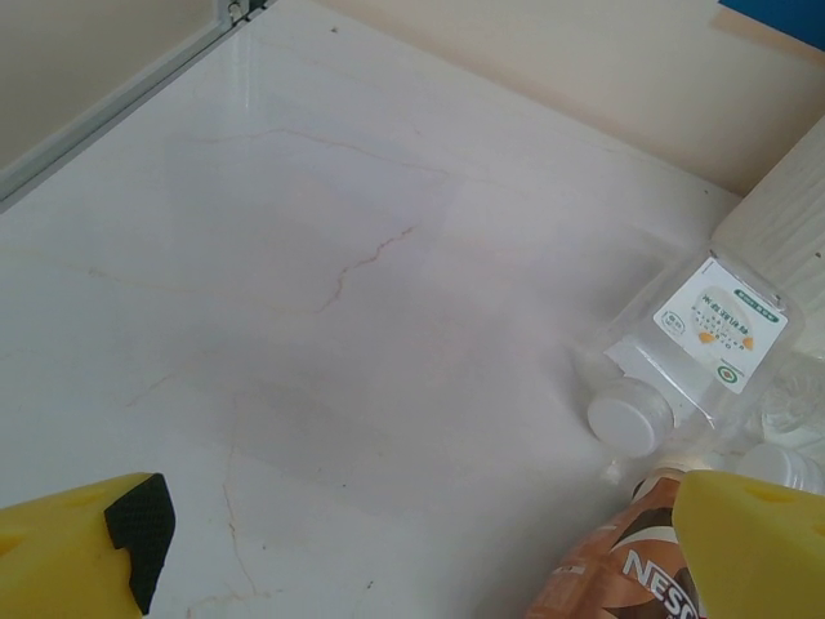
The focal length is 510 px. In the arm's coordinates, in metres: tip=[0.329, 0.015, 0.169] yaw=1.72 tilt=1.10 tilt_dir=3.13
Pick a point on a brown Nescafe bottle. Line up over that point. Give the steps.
Brown Nescafe bottle: at (625, 573)
Spot straight below the gripper: (319, 596)
Offset right in the picture ~ 0.111 m
Offset up in the picture ~ 0.005 m
Picture right, in the arm's axes = (cos(yaw), sin(yaw)) = (cos(1.72), sin(1.72)) = (-0.149, 0.989)
Picture up, in the arm's axes = (-sin(yaw), cos(yaw)) = (-0.989, -0.149)
Move = offset right * picture right + offset up * picture up = 0.111 * (-0.149, 0.989) + 0.005 * (-0.989, -0.149) = (-0.021, 0.109) m
Target = tip + move = (0.329, 0.015) + (-0.021, 0.109) = (0.308, 0.124) m
Length of the move = sqrt((-0.021)**2 + 0.109**2) = 0.111 m
Lined up before the move (within 0.02 m)? 0.111 >= 0.02, so no
